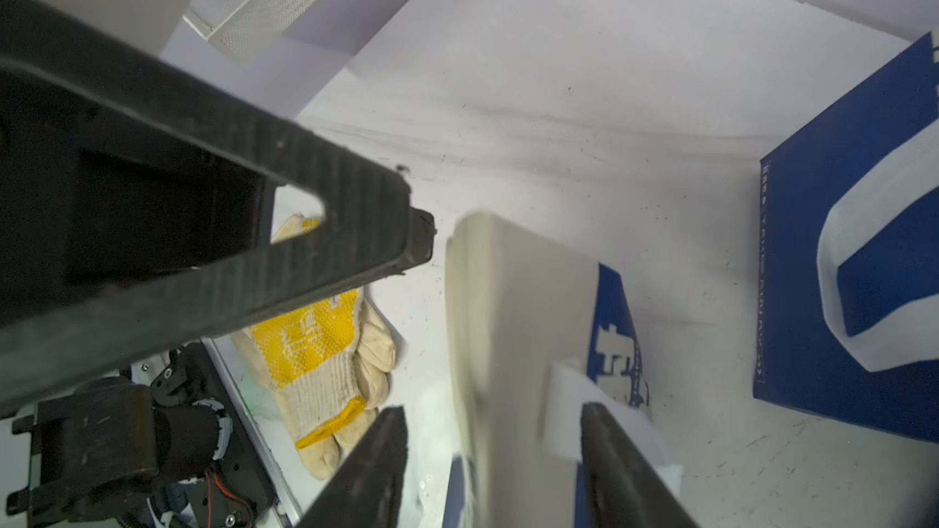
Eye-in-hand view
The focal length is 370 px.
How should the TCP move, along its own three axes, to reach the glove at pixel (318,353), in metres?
left 0.175 m, down 0.194 m and forward 0.210 m
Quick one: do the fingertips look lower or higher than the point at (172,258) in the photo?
lower
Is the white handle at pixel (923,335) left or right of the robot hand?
right
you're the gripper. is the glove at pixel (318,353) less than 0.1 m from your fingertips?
no
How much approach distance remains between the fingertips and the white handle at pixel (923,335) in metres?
0.051 m
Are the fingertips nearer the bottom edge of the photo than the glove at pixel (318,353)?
yes
